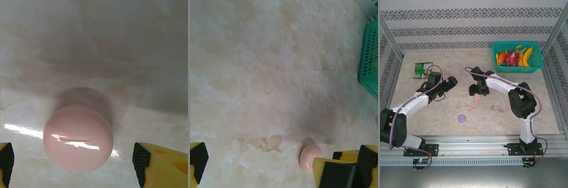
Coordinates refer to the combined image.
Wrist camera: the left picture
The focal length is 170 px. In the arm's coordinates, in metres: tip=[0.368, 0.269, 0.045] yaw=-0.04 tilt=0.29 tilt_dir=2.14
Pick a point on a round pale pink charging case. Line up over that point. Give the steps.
Round pale pink charging case: pixel (78, 138)
Going straight down, the gripper lands at: (78, 135)
Gap right in the image ≈ 0.000 m
Gap up in the image ≈ -0.001 m
Image right, in the arm's axes = (cos(yaw), sin(yaw)) = (cos(-0.04), sin(-0.04)) = (0.999, -0.040)
Image up, in the arm's axes = (-sin(yaw), cos(yaw)) = (0.040, 0.999)
Move = gap right × image right + gap up × image up = 0.000 × (0.999, -0.040) + (-0.001) × (0.040, 0.999) = (0.000, -0.001) m
Target = tip + move = (0.368, 0.269) + (0.000, -0.001) = (0.368, 0.268) m
Distance to move = √(0.000² + (-0.001)²) = 0.001 m
Lined up before the move (within 0.02 m)? 0.001 < 0.02, so yes
